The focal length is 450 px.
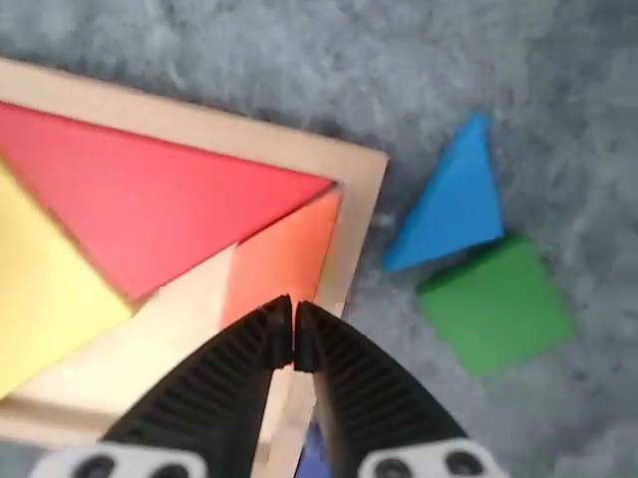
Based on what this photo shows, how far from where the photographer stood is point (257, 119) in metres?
0.121

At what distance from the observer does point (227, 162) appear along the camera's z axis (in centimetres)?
11.8

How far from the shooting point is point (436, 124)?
0.121 m

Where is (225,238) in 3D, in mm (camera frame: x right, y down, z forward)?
(-24, 1, 125)

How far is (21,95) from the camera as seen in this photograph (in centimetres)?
11.4

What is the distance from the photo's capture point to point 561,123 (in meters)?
0.120

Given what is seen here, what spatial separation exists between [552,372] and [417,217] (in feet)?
0.240

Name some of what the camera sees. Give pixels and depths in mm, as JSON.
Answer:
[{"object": "green square", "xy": [495, 304], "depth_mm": 134}, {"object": "blue triangle", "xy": [454, 205], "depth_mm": 121}]

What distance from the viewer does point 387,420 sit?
0.277 ft

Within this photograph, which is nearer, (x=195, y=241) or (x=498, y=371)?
(x=195, y=241)

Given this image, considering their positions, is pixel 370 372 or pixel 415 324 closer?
pixel 370 372

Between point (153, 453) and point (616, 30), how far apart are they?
0.138 metres

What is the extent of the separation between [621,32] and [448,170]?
54mm

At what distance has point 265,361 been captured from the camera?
0.104m

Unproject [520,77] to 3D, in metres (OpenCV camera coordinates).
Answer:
(0.053, -0.040, 0.116)

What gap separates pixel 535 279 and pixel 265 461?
105 mm

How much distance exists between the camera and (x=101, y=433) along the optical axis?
15.1 centimetres

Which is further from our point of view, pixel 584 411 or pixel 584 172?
pixel 584 411
